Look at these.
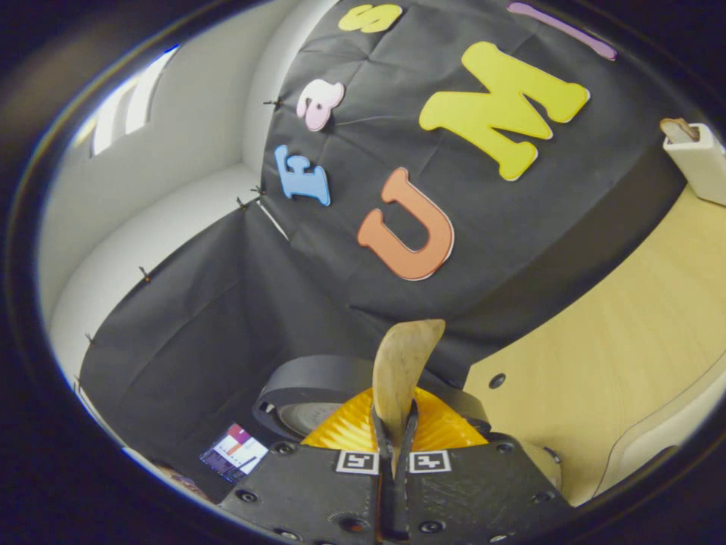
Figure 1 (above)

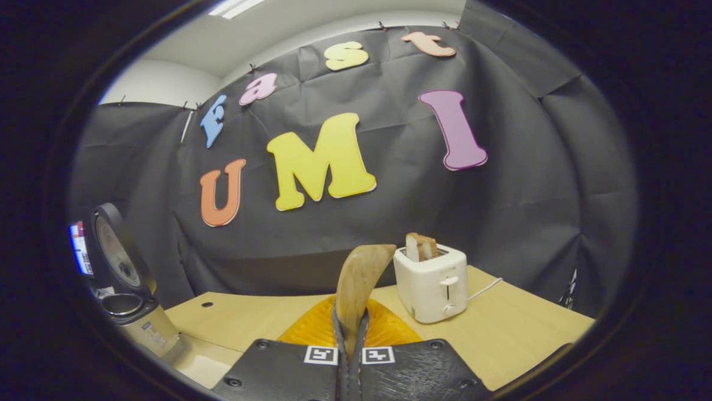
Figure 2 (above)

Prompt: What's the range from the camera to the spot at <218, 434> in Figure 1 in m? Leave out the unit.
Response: 0.802

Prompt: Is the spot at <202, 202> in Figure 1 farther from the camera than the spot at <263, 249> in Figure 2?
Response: yes

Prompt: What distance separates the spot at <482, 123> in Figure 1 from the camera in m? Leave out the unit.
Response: 0.438

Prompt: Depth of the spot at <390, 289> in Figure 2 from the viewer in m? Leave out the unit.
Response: 0.546

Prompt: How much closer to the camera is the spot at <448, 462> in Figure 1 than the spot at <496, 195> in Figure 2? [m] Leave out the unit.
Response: 0.442

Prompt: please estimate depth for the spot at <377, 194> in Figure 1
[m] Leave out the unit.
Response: 0.766

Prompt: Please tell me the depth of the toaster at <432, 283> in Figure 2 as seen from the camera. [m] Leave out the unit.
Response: 0.308

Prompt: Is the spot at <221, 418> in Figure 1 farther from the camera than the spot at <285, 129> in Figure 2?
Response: yes

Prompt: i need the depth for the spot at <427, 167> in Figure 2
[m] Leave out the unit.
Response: 0.532

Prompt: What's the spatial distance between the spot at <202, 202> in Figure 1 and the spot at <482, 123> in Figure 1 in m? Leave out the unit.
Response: 2.264

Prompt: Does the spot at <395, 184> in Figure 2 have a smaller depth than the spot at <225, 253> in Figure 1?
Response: yes

